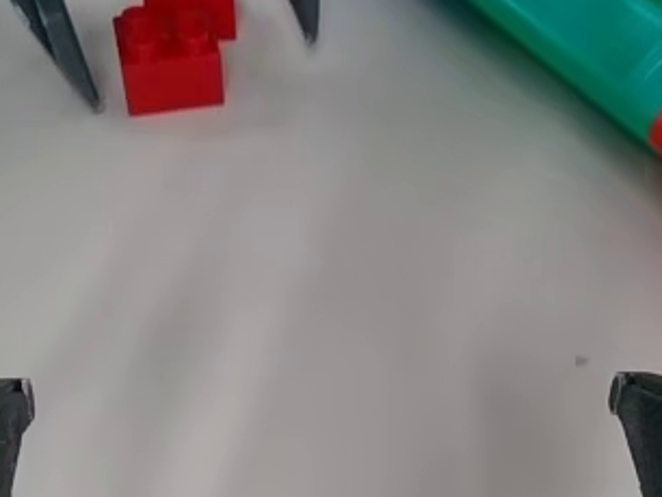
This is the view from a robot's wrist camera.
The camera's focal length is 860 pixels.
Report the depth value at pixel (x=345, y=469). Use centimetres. about 18.9 centimetres
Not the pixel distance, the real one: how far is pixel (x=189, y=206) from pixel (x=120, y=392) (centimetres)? about 6.7 centimetres
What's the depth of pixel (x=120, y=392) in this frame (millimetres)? about 202 millimetres
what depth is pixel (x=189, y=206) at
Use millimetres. about 249 millimetres
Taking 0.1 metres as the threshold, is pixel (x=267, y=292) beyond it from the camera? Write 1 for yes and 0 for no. 1
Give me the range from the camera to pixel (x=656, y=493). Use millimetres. about 94 millimetres
